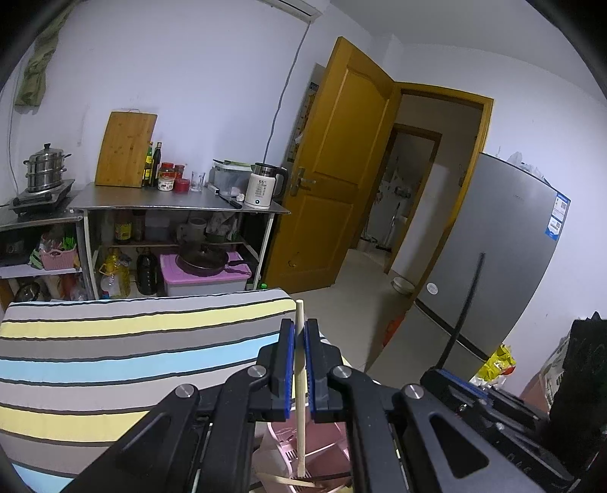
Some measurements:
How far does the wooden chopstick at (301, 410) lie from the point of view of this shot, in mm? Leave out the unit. 116
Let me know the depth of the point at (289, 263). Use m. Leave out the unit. 1.729
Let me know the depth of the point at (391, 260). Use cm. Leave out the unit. 303.0
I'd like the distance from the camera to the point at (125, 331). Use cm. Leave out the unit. 33.6
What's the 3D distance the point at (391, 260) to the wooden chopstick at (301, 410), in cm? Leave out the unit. 317.0
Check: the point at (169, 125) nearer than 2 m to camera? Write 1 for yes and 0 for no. 1
